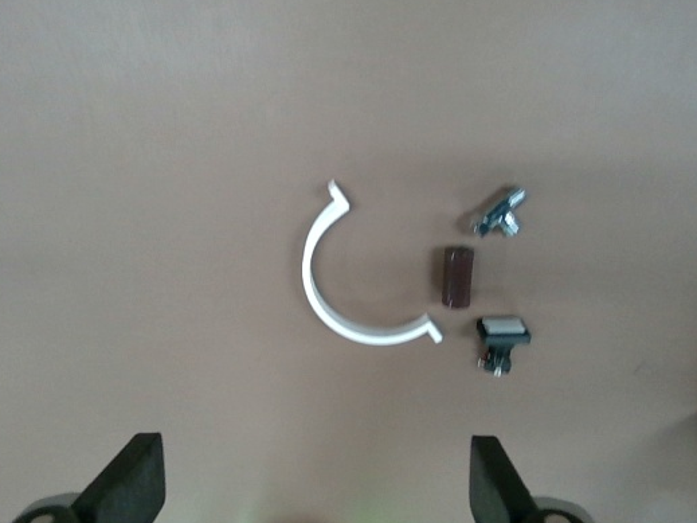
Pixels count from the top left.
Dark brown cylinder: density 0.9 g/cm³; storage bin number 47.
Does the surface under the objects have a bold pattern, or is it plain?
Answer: The surface is plain, with no bold pattern.
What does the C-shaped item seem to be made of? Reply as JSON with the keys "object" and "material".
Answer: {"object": "C-shaped item", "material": "plastic"}
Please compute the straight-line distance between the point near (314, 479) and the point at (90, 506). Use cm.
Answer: The direct distance between the point near (314, 479) and the point at (90, 506) works out to 55.3 centimetres.
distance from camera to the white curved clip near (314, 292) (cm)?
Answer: The camera is separated from the white curved clip near (314, 292) by 53.0 centimetres.
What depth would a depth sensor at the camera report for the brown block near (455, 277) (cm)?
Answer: Looking through the camera, the brown block near (455, 277) is about 52.6 centimetres away.
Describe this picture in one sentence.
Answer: A white curved piece, a dark brown cylinder and two small fitting-like parts lie on a plain greyish-beige surface, with two dark gripper fingers at the bottom edge.
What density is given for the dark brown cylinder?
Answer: The density given for the dark brown cylinder is 0.9 g/cm³.
